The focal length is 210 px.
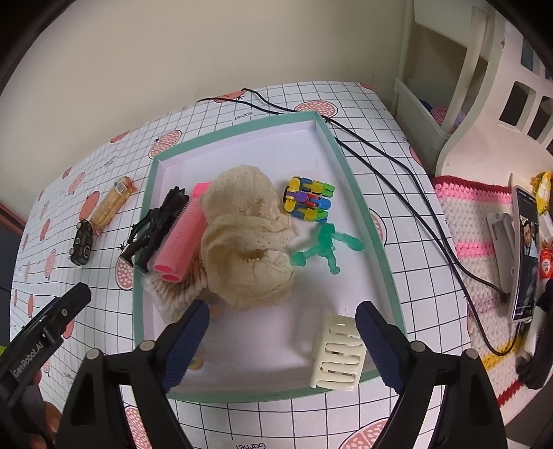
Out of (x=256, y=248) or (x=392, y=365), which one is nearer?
(x=392, y=365)

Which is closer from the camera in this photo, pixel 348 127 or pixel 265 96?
pixel 348 127

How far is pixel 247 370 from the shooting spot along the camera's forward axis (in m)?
0.159

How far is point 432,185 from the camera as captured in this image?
21.1 cm

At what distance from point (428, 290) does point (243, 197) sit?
0.191 metres

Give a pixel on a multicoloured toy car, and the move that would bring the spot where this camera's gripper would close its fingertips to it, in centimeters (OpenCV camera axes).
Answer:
(308, 199), offset (2.2, -7.4, 4.7)

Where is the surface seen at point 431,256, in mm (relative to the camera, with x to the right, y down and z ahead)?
(154, 13, 177)

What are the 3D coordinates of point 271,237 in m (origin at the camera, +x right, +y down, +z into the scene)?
(-0.006, -0.005, 0.155)

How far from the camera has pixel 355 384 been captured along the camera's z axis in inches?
4.19

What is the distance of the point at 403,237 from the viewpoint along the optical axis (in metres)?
0.189

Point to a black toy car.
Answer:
(81, 244)

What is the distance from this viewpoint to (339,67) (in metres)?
0.319

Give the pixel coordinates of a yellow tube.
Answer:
[111, 204]

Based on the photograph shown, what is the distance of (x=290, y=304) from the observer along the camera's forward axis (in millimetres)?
177

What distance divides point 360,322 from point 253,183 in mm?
129

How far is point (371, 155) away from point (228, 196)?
0.607 feet

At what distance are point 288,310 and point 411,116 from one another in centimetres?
42.5

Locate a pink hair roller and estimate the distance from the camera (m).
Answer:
(181, 235), 0.155 m

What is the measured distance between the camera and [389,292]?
0.151 m

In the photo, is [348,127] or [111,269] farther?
[348,127]

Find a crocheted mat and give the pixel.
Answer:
(484,214)

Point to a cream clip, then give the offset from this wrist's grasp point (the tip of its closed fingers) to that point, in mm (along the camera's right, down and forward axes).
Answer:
[339, 356], offset (35, 33, -14)

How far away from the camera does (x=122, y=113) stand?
34.8 centimetres
